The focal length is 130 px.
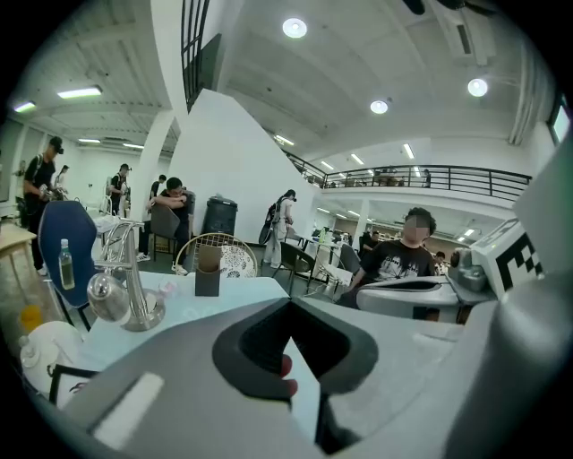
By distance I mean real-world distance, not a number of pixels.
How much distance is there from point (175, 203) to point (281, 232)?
67.20 inches

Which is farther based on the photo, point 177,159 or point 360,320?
point 177,159

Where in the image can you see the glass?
(66, 268)

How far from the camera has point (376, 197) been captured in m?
3.775

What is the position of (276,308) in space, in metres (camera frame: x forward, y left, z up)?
(0.087, 0.008, -0.055)

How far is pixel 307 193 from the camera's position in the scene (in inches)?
154.55

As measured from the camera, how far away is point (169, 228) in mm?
1292

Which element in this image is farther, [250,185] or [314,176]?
[314,176]

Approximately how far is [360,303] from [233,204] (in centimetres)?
251.1

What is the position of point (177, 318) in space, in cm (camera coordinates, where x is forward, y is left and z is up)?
(26.0, 29.1, -23.2)

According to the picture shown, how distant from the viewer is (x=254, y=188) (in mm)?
3074

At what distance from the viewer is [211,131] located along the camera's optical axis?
7.636 ft

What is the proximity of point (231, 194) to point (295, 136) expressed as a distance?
4.523 metres

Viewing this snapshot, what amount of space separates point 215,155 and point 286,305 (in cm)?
329.8

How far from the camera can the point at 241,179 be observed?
287.0 centimetres

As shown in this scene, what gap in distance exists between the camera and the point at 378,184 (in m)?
4.199

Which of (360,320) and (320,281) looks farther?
(320,281)

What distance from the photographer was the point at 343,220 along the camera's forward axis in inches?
219.83
